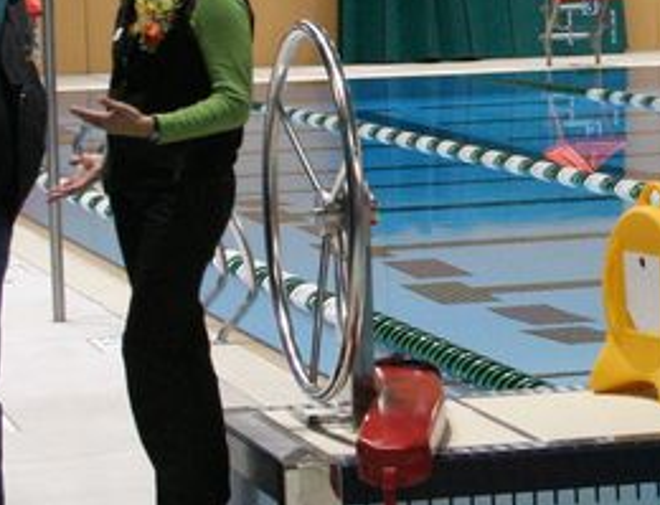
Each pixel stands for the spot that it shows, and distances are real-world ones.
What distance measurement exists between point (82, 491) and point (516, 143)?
8881mm

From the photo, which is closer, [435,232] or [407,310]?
[407,310]

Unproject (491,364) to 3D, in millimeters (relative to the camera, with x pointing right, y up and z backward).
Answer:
(469, -325, -7034)

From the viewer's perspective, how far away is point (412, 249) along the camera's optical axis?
9.92 metres

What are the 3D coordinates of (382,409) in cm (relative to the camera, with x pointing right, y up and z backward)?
(10, -29, -453)

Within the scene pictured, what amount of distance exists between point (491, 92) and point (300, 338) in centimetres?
1049

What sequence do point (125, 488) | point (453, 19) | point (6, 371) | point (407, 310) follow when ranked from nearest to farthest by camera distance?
point (125, 488) < point (6, 371) < point (407, 310) < point (453, 19)

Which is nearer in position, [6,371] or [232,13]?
[232,13]

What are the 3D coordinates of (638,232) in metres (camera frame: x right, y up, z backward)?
(0.65, 0.04, -5.04)

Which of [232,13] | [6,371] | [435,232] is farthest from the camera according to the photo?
[435,232]

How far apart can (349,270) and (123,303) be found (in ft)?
12.1

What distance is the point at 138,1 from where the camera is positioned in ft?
14.7

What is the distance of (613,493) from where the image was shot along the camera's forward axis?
455cm

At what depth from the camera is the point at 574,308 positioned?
27.0 ft

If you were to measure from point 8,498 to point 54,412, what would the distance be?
0.98 metres

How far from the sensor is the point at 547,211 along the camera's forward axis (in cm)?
1098

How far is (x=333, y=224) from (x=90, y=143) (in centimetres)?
757

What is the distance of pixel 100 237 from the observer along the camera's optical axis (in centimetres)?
1052

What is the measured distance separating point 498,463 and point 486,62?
17.1m

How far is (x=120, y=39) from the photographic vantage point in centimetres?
457

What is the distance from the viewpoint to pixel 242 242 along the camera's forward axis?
6.86 metres

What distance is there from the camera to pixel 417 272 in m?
9.26

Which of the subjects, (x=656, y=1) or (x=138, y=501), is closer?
(x=138, y=501)
